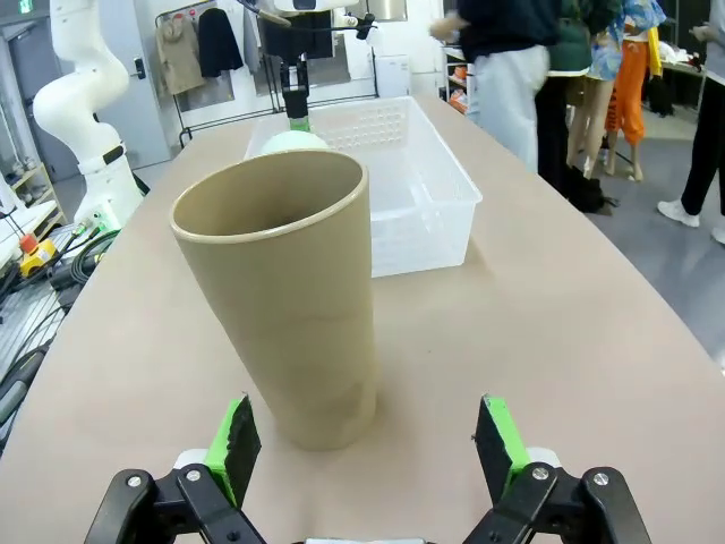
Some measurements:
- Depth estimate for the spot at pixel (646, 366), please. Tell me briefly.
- Roughly 253 mm.
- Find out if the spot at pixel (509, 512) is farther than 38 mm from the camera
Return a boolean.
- true
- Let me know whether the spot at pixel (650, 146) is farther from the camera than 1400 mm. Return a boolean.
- true
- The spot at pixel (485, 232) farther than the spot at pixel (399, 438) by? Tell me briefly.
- 169 mm more distance.
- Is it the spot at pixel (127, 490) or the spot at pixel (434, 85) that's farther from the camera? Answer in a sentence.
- The spot at pixel (434, 85) is further away.
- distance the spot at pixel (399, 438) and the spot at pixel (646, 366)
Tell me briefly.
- Roughly 190 mm.
